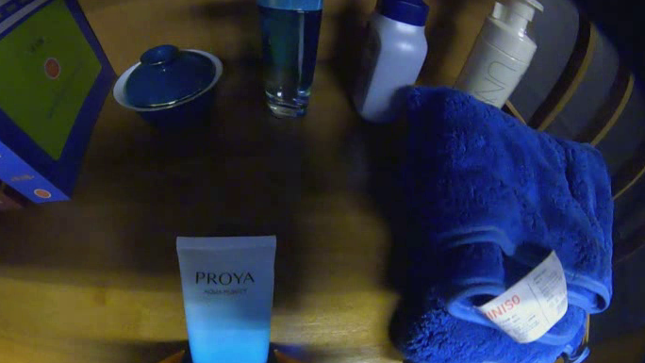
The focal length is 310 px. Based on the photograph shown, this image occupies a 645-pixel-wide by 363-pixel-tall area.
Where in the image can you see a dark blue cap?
[403, 4]

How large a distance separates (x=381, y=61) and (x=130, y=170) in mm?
193

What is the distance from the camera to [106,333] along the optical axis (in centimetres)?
12.3

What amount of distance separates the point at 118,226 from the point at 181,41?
20.0 centimetres

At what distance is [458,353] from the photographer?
4.42 inches

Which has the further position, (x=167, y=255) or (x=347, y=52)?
(x=347, y=52)

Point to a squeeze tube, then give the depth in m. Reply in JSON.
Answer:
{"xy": [226, 328], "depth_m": 0.090}

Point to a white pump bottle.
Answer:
[504,45]

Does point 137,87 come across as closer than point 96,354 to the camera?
No

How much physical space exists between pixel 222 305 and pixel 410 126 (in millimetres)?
150

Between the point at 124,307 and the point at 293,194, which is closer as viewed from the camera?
the point at 124,307

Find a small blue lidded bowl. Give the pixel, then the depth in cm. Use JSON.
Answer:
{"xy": [169, 81], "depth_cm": 16.9}

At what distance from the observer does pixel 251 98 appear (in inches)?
9.56

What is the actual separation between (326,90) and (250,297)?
218 mm

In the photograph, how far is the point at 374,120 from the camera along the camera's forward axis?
0.784 ft

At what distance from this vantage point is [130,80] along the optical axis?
17.2 centimetres

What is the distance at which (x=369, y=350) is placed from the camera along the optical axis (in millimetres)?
147

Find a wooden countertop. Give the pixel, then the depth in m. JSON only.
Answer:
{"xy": [74, 300], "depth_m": 0.129}

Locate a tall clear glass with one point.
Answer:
(289, 36)

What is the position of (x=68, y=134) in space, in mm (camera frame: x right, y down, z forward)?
(-179, -51, 169)

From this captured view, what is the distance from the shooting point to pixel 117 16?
0.619 ft

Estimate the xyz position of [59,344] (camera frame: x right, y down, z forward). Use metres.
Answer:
(-0.153, 0.109, 0.109)

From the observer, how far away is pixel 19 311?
0.111 meters
